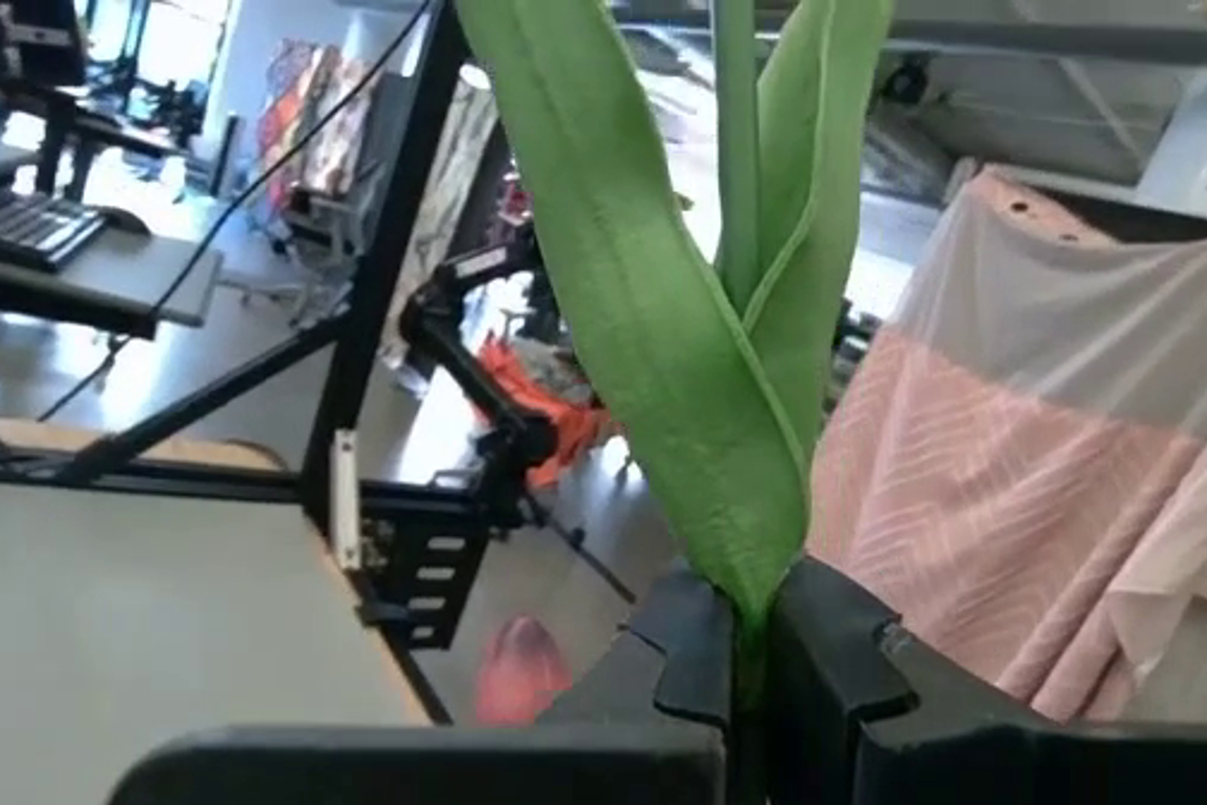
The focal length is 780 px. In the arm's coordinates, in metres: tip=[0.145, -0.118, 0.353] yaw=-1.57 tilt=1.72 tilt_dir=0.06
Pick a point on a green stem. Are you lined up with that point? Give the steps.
Green stem: at (748, 152)
Spot straight below the gripper: (727, 574)
Offset right in the picture ~ -0.019 m (as if seen from straight overhead; perspective puts the point's pixel right of the landing spot)
Offset up in the picture ~ -0.002 m
Picture right, in the arm's axes = (cos(yaw), sin(yaw)) = (cos(-1.57), sin(-1.57)) = (0.001, -1.000)
Picture up, in the arm's axes = (-sin(yaw), cos(yaw)) = (1.000, 0.001)
Move = offset right * picture right + offset up * picture up = -0.019 * (0.001, -1.000) + (-0.002) * (1.000, 0.001) = (-0.002, 0.019) m
Target = tip + move = (0.145, -0.118) + (-0.002, 0.019) = (0.143, -0.099) m
Distance to move = sqrt((-0.002)**2 + 0.019**2) = 0.019 m
Lined up (within 0.02 m)? 0.019 < 0.02, so yes
